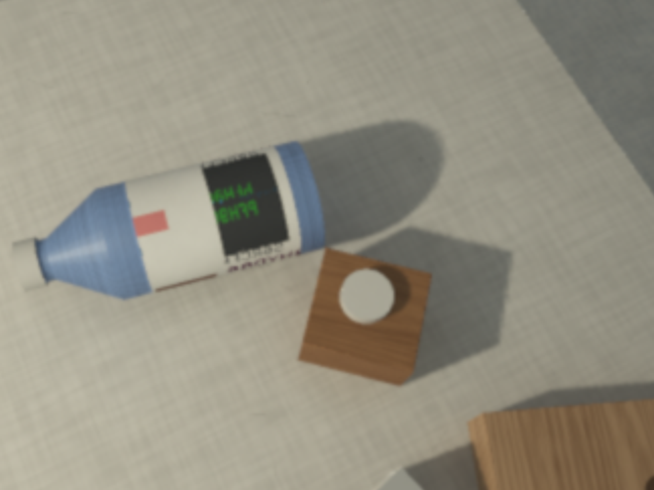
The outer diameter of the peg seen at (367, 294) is 30 mm.
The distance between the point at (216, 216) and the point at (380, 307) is 106 mm.
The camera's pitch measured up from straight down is 21°.
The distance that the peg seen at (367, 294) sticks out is 8 mm.
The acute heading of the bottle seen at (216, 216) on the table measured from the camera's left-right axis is 17°.
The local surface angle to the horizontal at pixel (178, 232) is 27°.
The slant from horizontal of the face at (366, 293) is 0°.
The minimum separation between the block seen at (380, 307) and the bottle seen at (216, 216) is 5 mm.
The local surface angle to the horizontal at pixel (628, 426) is 0°.
